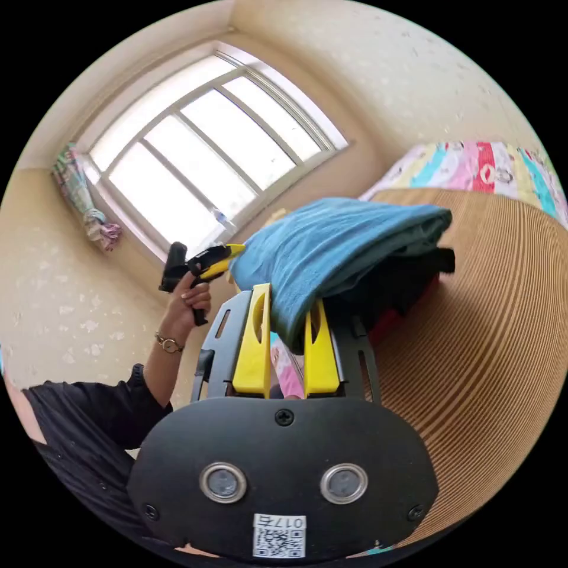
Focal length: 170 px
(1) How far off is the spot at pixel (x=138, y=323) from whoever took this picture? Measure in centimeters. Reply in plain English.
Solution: The camera sees the spot at pixel (x=138, y=323) at a depth of 92.4cm.
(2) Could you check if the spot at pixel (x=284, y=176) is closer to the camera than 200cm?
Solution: Yes
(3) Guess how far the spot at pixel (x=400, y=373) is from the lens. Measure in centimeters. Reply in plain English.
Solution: From the viewpoint of this photo, the spot at pixel (x=400, y=373) is 23.6cm away.
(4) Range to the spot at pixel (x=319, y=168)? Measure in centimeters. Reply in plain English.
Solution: From where the picture was taken, the spot at pixel (x=319, y=168) is about 110.1cm away.
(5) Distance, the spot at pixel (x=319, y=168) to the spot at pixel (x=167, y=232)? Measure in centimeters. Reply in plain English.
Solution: Going straight from the spot at pixel (x=319, y=168) to the spot at pixel (x=167, y=232) covers 137.2cm.
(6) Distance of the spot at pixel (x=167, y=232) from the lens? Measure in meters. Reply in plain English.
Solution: The spot at pixel (x=167, y=232) is at a depth of 1.170m.
